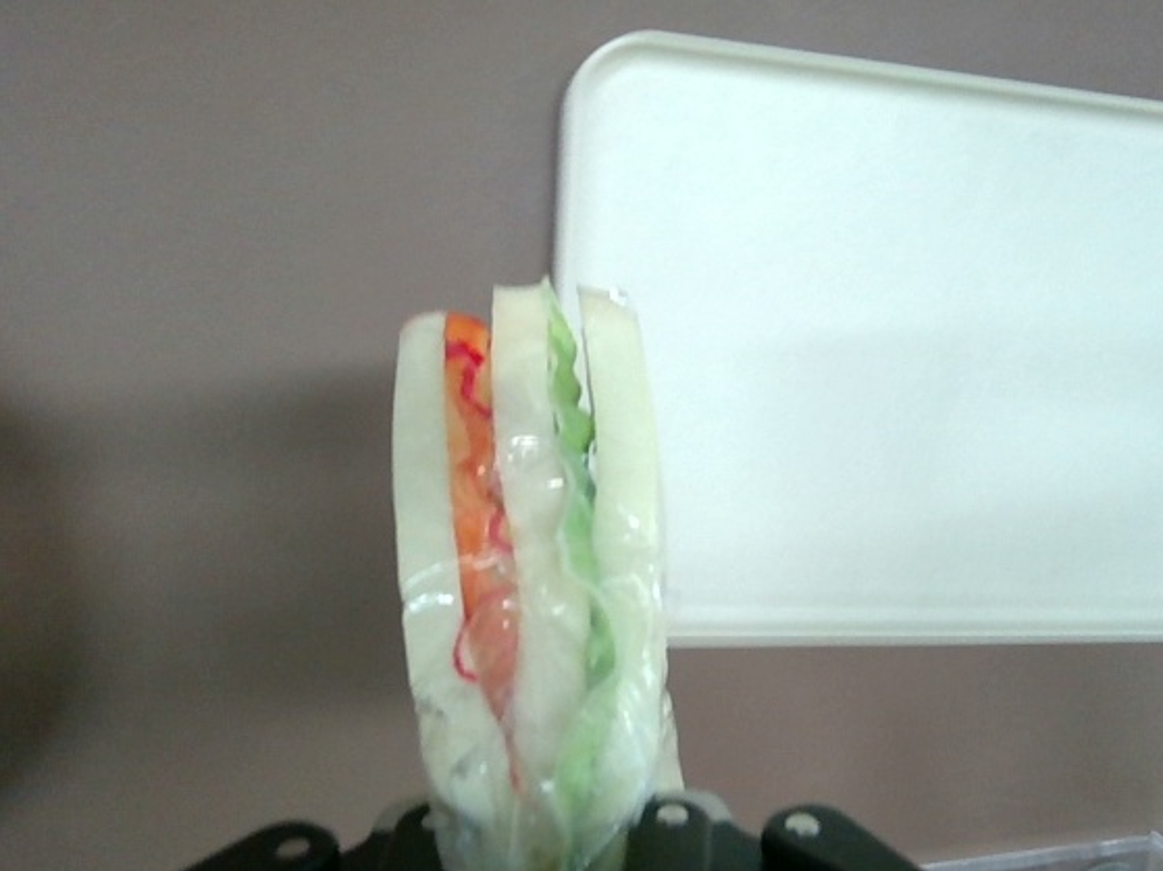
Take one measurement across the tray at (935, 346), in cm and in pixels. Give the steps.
Real size: about 27.7 cm
Edges: (880, 642), (960, 76)
Size in pixels = sqrt((960 - 880)^2 + (642 - 76)^2) = 572 px
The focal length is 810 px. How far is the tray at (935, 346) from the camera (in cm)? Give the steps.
Depth = focal length * real size / size in pixels = 810 * 27.7 / 572 = 39.2 cm
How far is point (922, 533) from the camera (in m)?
0.407
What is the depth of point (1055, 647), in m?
0.433
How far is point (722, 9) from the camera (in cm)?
34.9
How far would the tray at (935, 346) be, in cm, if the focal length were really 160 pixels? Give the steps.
Depth = focal length * real size / size in pixels = 160 * 27.7 / 572 = 7.7 cm
